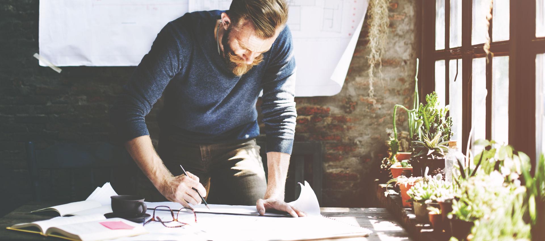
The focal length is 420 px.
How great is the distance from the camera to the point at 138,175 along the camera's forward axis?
2.96m

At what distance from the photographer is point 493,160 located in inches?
51.9

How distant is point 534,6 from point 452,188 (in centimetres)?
70

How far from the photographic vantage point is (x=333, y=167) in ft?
10.1

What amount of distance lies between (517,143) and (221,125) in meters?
1.28

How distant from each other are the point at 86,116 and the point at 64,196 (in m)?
0.61

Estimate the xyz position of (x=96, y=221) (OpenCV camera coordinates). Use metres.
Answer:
(-0.59, 0.34, 1.40)

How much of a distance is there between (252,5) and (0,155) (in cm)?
234

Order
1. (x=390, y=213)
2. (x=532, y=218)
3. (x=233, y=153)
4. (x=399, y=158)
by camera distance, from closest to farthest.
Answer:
(x=532, y=218) → (x=390, y=213) → (x=233, y=153) → (x=399, y=158)

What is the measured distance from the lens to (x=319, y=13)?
9.43 feet

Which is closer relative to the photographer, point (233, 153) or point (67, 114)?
point (233, 153)

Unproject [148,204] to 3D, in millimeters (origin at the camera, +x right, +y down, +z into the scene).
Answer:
(-502, 343, 1709)

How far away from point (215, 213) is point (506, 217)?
963 mm

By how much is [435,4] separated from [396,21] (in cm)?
30

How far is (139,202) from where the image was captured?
58.2 inches

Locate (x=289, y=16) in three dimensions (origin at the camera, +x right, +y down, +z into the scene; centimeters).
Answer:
(11, -71, 286)

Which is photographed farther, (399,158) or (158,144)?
(399,158)

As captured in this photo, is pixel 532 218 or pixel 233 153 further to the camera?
pixel 233 153

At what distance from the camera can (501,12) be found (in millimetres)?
1762

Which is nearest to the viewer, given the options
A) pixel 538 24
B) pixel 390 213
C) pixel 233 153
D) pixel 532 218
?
pixel 532 218

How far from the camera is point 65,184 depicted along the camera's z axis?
3.03 meters

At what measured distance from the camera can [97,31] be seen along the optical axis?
2.87 meters

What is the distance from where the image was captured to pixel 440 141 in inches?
81.4
